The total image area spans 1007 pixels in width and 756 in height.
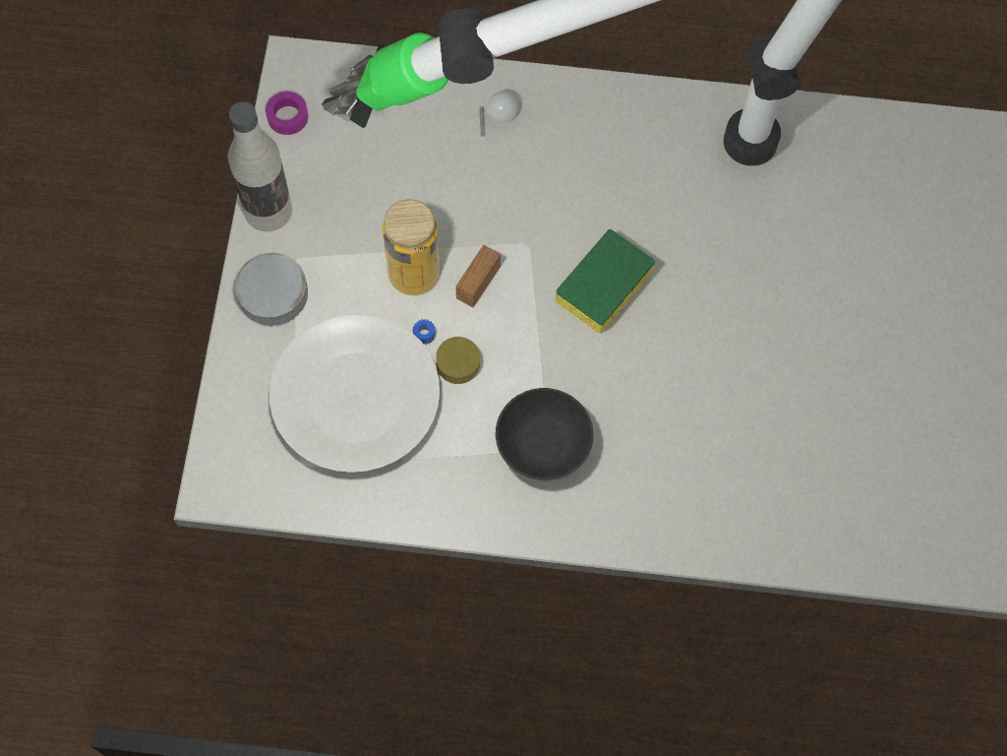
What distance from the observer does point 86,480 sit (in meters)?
2.822

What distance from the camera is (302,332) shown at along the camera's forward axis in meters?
1.903

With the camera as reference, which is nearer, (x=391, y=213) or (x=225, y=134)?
(x=391, y=213)

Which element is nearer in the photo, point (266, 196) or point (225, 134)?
point (266, 196)

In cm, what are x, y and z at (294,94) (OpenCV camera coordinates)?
(-26.6, -35.9, 203.0)

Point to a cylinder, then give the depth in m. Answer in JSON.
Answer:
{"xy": [457, 360], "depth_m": 1.896}

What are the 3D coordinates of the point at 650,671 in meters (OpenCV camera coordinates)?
(0.249, 0.498, 2.710)

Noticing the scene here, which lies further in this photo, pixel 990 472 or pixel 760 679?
pixel 760 679

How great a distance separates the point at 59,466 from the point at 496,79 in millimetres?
1219

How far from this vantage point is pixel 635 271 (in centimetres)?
193.2

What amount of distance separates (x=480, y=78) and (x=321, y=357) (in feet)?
1.423

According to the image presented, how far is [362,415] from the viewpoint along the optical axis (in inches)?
74.30

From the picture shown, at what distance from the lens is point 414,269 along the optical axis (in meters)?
1.876

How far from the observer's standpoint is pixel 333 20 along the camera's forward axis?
10.435ft

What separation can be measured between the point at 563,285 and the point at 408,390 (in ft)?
0.739

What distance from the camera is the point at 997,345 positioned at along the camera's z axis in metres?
1.936

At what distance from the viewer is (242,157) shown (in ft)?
6.002

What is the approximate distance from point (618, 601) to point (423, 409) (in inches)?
38.88
